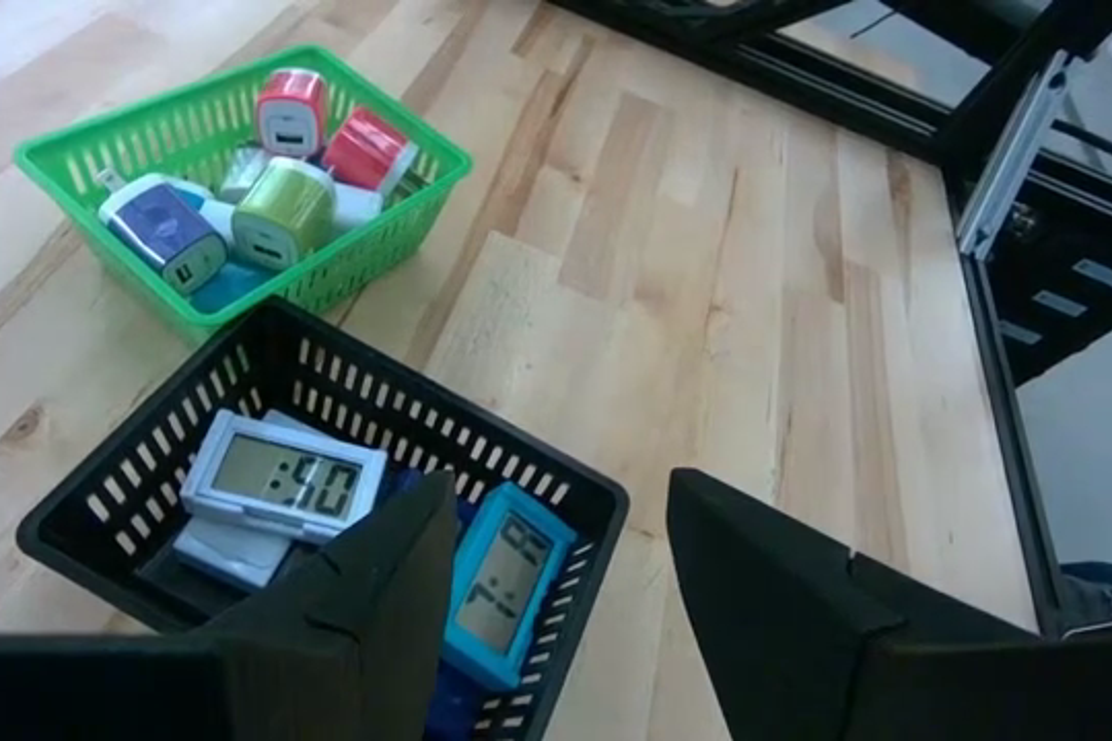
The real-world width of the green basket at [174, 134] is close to 15.6 centimetres.
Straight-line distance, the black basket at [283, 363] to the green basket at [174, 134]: 12.8 centimetres.
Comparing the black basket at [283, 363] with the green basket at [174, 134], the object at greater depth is the green basket.
